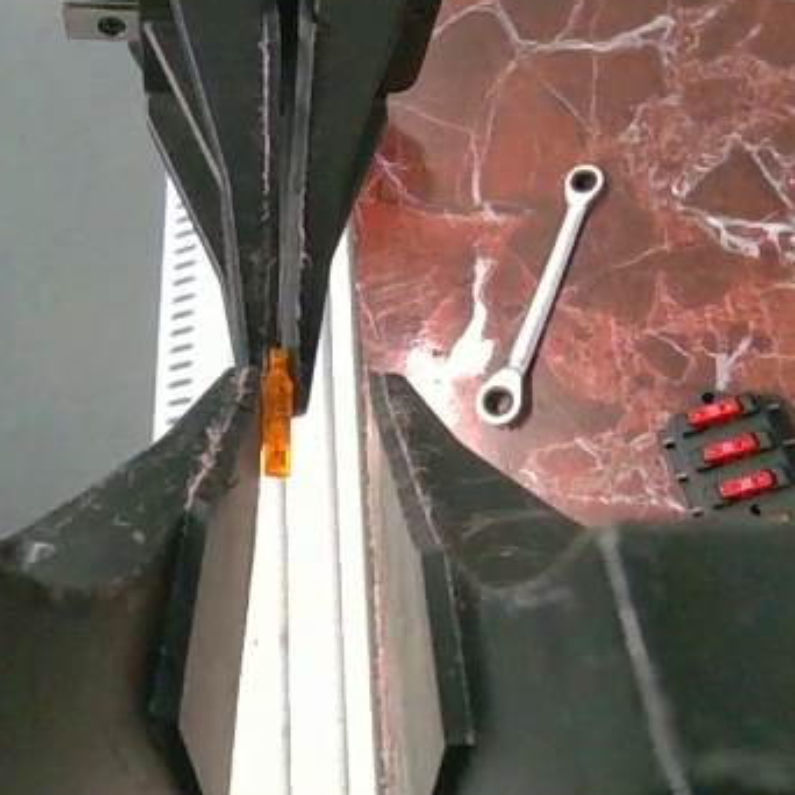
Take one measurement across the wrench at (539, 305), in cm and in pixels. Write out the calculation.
Actual size: about 14.0 cm
Edge pixels: (490, 425), (596, 169)
Size in pixels = sqrt((596 - 490)^2 + (425 - 169)^2) = 277 px
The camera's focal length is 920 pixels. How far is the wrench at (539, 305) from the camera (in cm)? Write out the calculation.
Depth = focal length * actual size / size in pixels = 920 * 14.0 / 277 = 46.5 cm
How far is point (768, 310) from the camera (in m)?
0.39
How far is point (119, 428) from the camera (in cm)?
54.2
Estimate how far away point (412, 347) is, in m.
0.47
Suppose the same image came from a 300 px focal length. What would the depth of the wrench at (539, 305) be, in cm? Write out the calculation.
Depth = focal length * actual size / size in pixels = 300 * 14.0 / 277 = 15.2 cm
